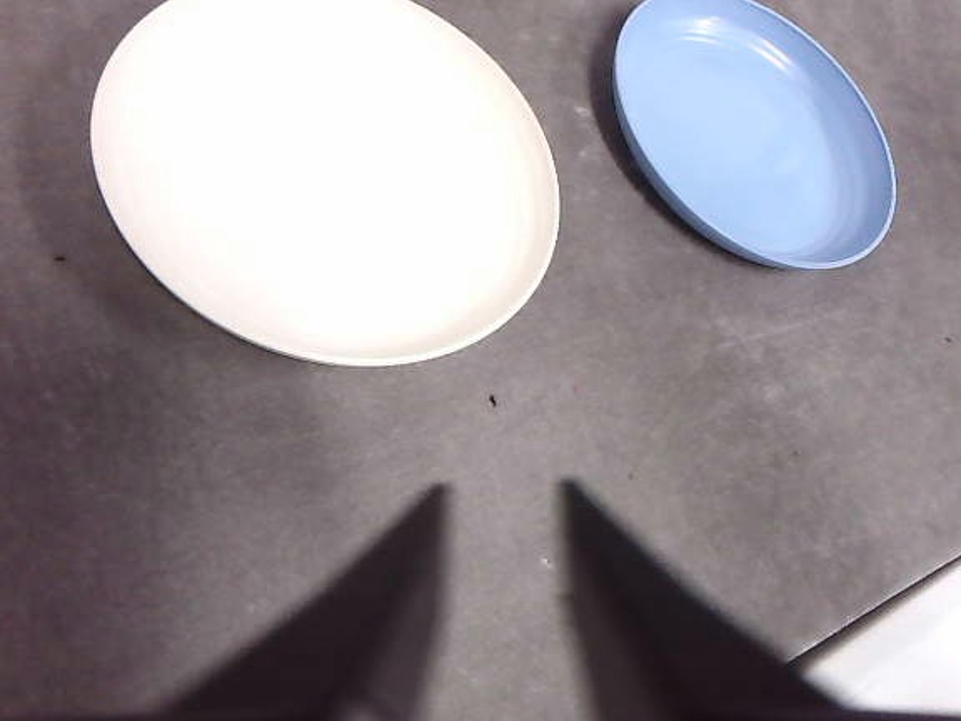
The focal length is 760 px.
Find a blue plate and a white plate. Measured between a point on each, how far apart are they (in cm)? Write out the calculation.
Blue plate: at (753, 119), depth ≈ 48.9 cm
White plate: at (319, 161), depth ≈ 35.3 cm
Offset across the image ≈ 25.2 cm
Depth offset = 48.9 - 35.3 = 13.6 cm
Straight-line distance = √(offset across the image² + depth offset²) = √(25.2² + 13.6²) = 28.6 cm
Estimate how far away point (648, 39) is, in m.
0.463
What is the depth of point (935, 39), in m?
0.630
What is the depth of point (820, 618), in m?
0.362
